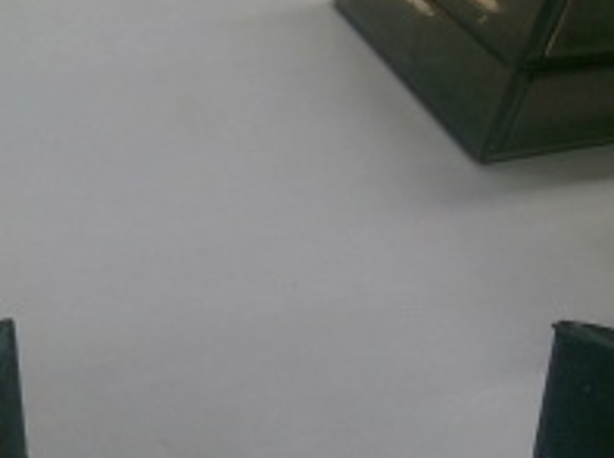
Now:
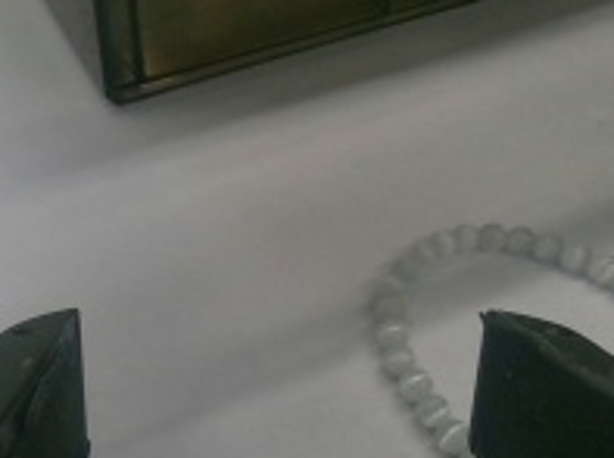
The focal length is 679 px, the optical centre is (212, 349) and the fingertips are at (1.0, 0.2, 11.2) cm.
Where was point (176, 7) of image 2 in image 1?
[549, 100]
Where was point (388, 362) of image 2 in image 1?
out of view
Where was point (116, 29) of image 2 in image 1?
[511, 110]
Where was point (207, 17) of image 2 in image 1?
[567, 109]
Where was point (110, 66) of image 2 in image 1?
[494, 135]
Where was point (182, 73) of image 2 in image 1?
[534, 147]
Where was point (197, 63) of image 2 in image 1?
[546, 141]
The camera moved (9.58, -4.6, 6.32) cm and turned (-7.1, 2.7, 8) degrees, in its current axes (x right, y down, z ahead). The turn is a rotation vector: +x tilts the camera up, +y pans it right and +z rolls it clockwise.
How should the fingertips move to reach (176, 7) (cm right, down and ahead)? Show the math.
In image 1: (549, 100)
Lens distortion: small
With the camera's turn undone = (549, 100) rotated by (7.1, -2.7, -8) degrees = (484, -39)
Disparity in x = 484 - 176 = 308 px
Pixels from centre = 484 - 212 = 272 px
Depth = (focal length × move right - pixels from centre × move ahead) / disparity = (679 × 9.58 - 272 × 6.32) / 308 = (6504.82 - 1719.04) / 308 = 4785.78 / 308 = 15.5 cm
Right of the camera = (x - centre x) × depth / focal length = (176 - 212) × 15.5 / 679 = -0.8 cm
Down from the camera = (y - centre y) × depth / focal length = (7 - 349) × 15.5 / 679 = -7.8 cm
From the fingertips = (right, down, depth) - fingertips = (-0.8, -7.8, 15.5) - (1.0, 0.2, 11.2) = (-1.8, -8.0, 4.3) cm
If I closed now, would that point be between the fingertips? no
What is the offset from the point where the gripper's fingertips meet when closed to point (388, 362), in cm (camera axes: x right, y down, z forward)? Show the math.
In image 1: out of view, so can't triangulate
Estimated depth ≈ 12.9 cm
Right of the camera = (x - centre x) × depth / focal length = (388 - 212) × 12.9 / 679 = 3.3 cm
Down from the camera = (y - centre y) × depth / focal length = (362 - 349) × 12.9 / 679 = 0.2 cm
From the fingertips = (right, down, depth) - fingertips = (3.3, 0.2, 12.9) - (1.0, 0.2, 11.2) = (2.3, 0.0, 1.7) cm
If I closed now, would that point be between the fingertips? no
